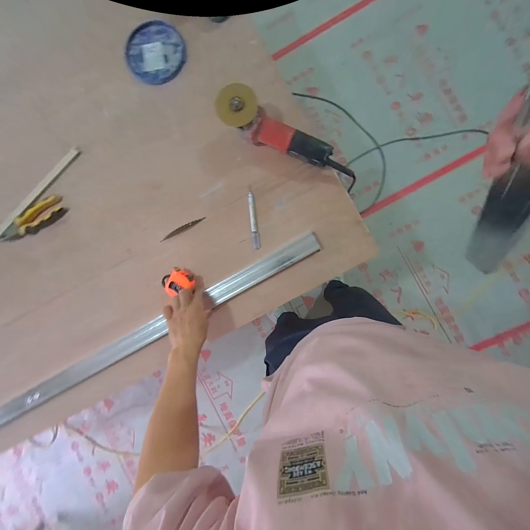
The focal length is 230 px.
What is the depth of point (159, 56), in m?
0.613
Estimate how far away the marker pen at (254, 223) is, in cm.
59.2
